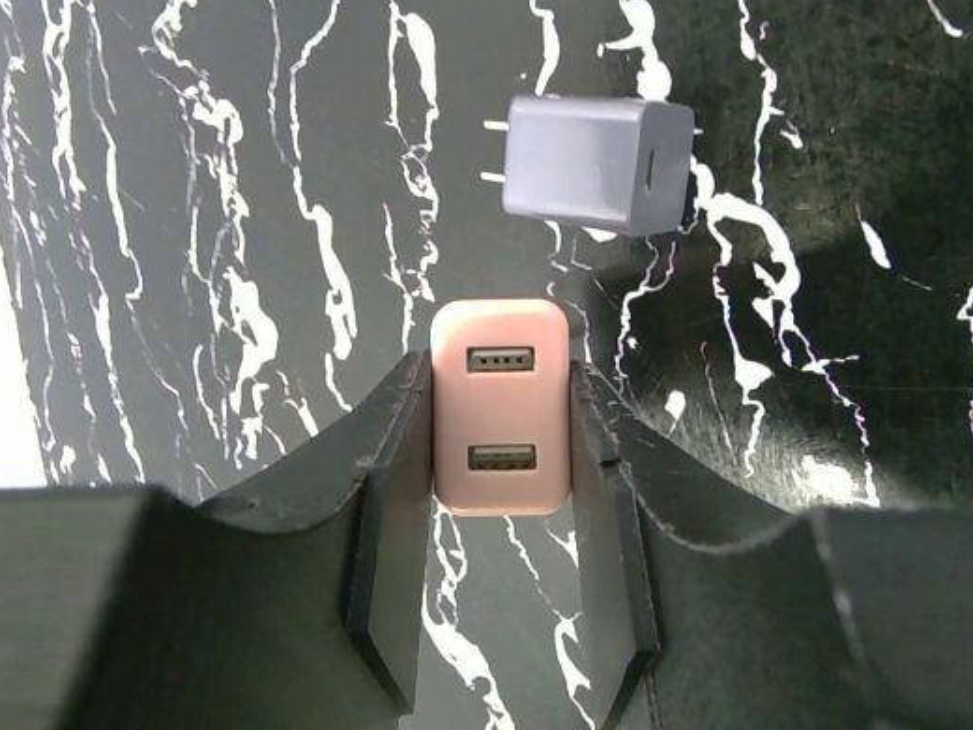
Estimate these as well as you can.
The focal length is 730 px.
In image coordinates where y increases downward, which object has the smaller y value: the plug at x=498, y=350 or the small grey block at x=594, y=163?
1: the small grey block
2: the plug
1: the small grey block

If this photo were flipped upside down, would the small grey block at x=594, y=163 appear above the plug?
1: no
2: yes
1: no

